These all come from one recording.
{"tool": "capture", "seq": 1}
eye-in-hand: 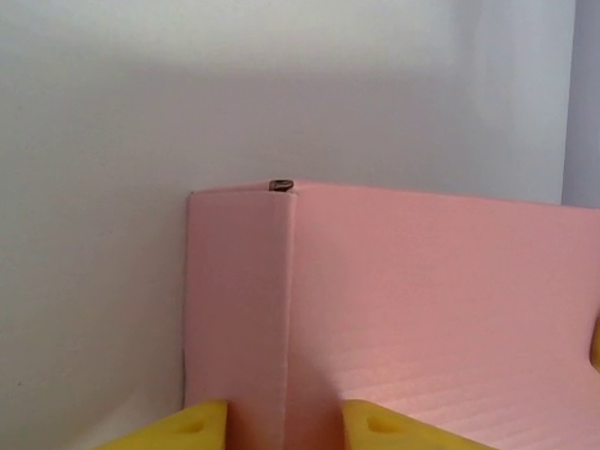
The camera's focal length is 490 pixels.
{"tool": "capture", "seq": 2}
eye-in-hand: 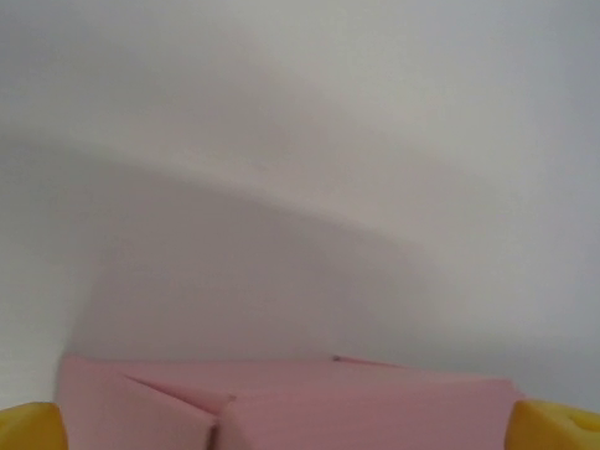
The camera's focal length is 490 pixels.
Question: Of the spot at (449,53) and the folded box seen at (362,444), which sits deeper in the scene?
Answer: the spot at (449,53)

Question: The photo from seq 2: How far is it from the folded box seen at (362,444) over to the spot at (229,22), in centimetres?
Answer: 19.6 cm

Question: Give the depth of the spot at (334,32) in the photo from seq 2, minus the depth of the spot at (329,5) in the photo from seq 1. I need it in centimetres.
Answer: 12.1 cm

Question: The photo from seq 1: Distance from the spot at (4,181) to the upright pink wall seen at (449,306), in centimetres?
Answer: 8.7 cm

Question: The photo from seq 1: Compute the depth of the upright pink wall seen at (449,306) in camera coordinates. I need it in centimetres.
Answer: 10.2 cm

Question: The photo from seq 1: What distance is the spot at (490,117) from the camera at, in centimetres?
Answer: 33.2 cm

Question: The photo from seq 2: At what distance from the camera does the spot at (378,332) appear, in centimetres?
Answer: 29.9 cm

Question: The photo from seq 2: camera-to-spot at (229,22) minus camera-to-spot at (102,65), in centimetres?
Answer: 4.2 cm

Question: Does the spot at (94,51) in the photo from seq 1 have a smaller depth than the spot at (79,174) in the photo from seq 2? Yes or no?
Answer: yes

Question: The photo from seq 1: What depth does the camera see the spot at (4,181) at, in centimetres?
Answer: 7.9 cm

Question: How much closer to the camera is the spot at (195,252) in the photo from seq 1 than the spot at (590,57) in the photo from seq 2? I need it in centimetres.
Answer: 45.7 cm

